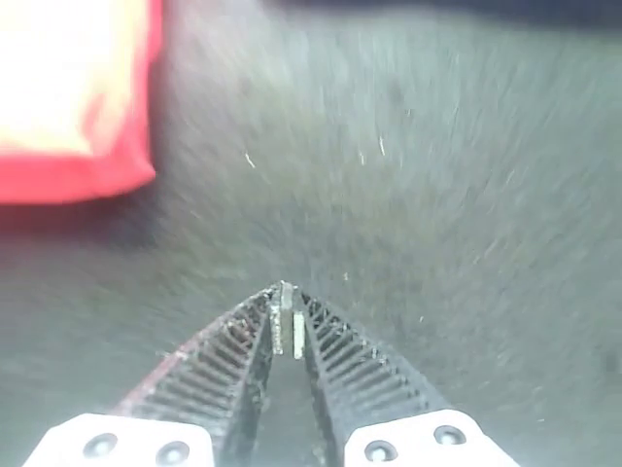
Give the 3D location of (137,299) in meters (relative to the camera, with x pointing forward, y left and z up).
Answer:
(0.169, 0.064, -0.027)

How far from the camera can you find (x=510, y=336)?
0.185m

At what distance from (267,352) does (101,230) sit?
90 mm

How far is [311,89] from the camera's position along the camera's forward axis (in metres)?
0.168

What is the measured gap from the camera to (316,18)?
0.545 feet

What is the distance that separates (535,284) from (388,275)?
0.062 meters

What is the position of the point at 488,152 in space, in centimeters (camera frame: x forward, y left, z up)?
(17.7, -7.3, 3.0)

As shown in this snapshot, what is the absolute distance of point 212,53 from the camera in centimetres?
16.4

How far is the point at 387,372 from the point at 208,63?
0.127 m

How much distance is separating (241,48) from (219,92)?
1.8cm

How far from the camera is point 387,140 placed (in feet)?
0.568

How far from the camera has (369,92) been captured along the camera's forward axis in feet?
0.560

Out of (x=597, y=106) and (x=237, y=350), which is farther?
(x=597, y=106)

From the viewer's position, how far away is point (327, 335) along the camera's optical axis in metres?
0.108

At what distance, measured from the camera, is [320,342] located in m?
0.105

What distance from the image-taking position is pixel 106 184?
0.512ft

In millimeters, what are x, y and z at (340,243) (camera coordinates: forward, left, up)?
(175, -14, -6)

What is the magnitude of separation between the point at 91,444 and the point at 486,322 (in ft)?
0.511

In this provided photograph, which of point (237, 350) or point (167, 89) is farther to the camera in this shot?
point (167, 89)

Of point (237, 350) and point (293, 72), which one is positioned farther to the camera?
point (293, 72)

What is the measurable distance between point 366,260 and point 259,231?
0.044 metres
